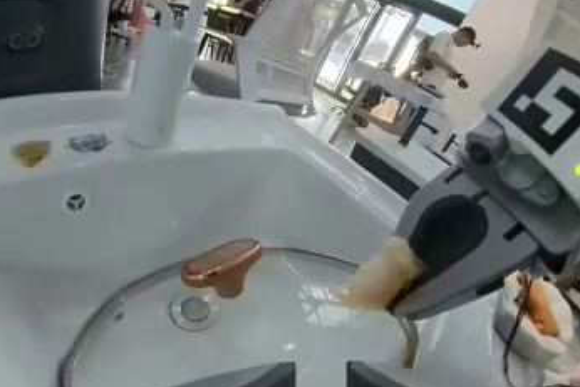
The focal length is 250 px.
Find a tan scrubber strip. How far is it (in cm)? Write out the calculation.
Pixel: (384, 275)
Edge pixels: (353, 307), (409, 250)
Size in the image = √((409 − 353)² + (307 − 250)²) = 80 px
Real size ≈ 5.1 cm
Depth = focal length × real size ÷ size in the image = 250 × 5.1 ÷ 80 = 15.9 cm
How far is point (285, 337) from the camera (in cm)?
32.8
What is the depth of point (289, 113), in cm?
99.7
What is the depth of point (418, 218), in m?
0.183
